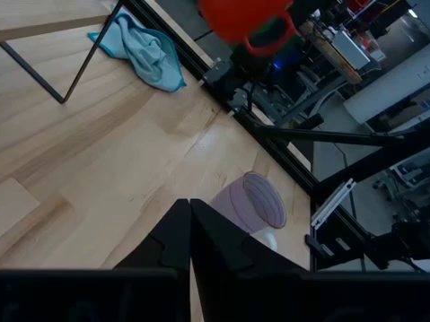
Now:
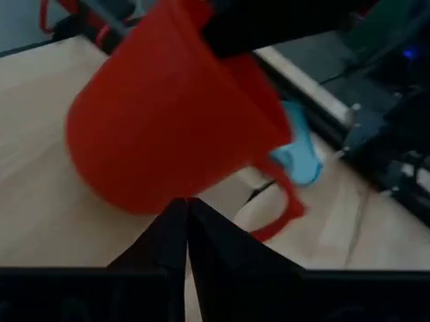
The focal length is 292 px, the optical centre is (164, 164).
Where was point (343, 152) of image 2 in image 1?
[203, 80]
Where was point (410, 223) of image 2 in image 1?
[244, 135]
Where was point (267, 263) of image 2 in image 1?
on the gripper
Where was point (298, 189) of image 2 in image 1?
[165, 94]
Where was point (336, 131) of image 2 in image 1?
[200, 67]
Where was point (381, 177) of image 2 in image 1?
[228, 101]
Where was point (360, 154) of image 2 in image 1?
[215, 84]
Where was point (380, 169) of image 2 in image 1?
[227, 95]
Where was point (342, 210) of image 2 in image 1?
[197, 115]
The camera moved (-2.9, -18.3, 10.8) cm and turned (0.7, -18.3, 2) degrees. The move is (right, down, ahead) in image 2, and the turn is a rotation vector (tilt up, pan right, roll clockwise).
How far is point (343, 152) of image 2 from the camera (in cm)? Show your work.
Match in image 1: (203, 80)
Lens distortion: small
Without the rotation = (203, 80) rotated by (-0.7, 18.3, -2) degrees = (302, 73)
Disparity in y = 73 − 152 = -79 px
Pixels from centre = 73 − 164 = -91 px
Depth = (focal length × move down − pixels from centre × move ahead) ÷ disparity = (292 × (-18.3) − (-91) × 10.8) ÷ (-79) = (-5343.6 − (-982.8)) ÷ (-79) = -4360.8 ÷ (-79) = 55.2 cm
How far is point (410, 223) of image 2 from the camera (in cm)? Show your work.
Match in image 1: (244, 135)
Lens distortion: small
Without the rotation = (244, 135) rotated by (-0.7, 18.3, -2) degrees = (357, 129)
Disparity in y = 129 − 223 = -94 px
Pixels from centre = 129 − 164 = -35 px
Depth = (focal length × move down − pixels from centre × move ahead) ÷ disparity = (292 × (-18.3) − (-35) × 10.8) ÷ (-94) = (-5343.6 − (-378)) ÷ (-94) = -4965.6 ÷ (-94) = 52.8 cm
